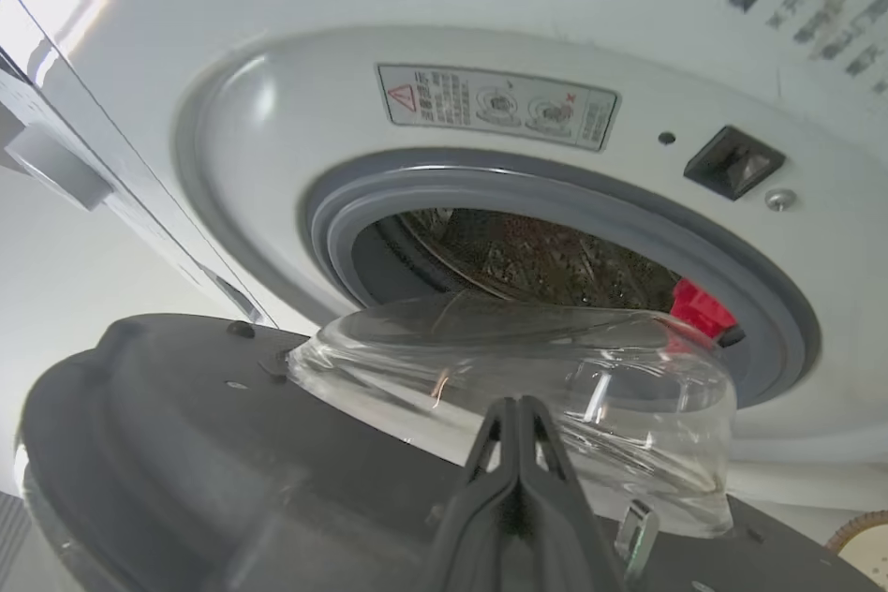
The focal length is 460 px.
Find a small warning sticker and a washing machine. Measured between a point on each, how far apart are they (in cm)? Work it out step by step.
Small warning sticker: pixel (510, 104), depth ≈ 13.3 cm
Washing machine: pixel (822, 155), depth ≈ 11.5 cm
Gap across the image ≈ 8.2 cm
Depth gap = 13.3 − 11.5 = 1.8 cm
Total distance = √(gap across the image² + depth gap²) = √(8.2² + 1.8²) = 8.4 cm
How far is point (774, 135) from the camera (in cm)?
11.4
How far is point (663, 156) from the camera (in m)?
0.134
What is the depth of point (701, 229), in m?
0.159
